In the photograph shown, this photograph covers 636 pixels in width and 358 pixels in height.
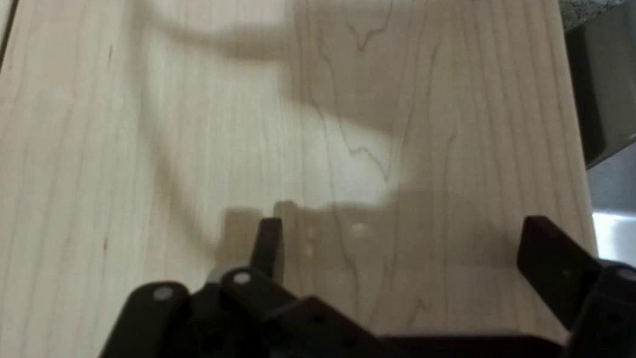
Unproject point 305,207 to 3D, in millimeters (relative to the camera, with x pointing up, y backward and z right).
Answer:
(-11, -175, -5)

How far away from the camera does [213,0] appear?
0.690 feet

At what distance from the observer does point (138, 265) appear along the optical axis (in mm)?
171

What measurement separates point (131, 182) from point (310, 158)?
0.07m

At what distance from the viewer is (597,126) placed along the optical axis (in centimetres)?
21.4

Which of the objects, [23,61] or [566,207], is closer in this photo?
[566,207]

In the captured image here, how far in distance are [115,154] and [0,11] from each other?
0.10 m

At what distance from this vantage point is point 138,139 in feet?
0.62

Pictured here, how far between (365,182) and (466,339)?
9.1 cm

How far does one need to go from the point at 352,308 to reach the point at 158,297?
0.08 metres

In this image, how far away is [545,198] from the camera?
0.565 feet

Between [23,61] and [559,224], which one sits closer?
[559,224]

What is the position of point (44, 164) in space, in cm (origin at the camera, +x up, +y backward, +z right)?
(0.6, -18.6, -11.4)

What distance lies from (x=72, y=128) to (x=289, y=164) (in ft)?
0.31

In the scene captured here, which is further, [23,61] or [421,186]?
[23,61]

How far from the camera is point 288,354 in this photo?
91 mm

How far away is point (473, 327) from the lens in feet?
0.52

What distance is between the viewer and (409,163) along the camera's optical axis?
7.06 inches

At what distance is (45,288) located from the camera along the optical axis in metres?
0.17

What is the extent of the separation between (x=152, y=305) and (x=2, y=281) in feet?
0.36

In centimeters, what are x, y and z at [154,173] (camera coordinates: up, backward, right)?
(0.2, -18.3, -6.7)
